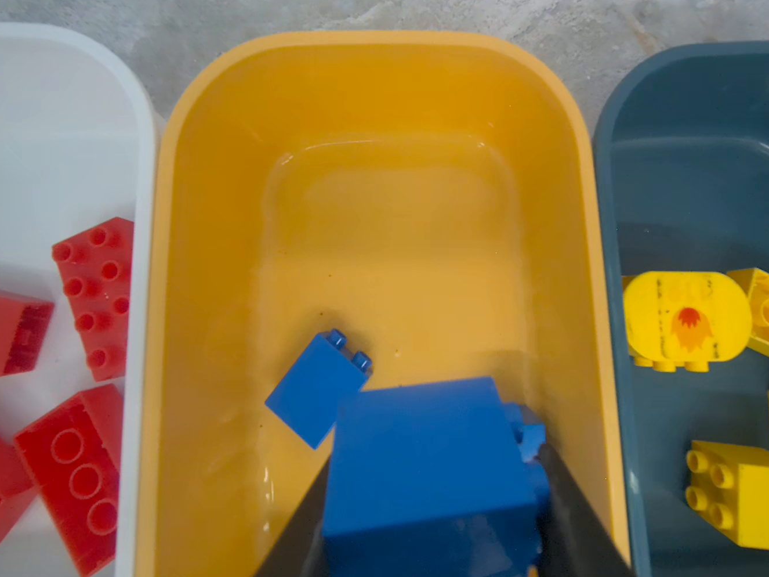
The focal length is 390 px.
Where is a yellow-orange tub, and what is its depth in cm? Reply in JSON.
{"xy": [377, 190], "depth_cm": 21.0}
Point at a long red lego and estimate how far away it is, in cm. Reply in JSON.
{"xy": [91, 255], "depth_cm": 18.1}
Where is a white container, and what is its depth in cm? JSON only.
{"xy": [25, 122], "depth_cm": 19.2}
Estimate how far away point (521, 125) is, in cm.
18.3
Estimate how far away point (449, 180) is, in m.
0.21
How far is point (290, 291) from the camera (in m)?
0.20
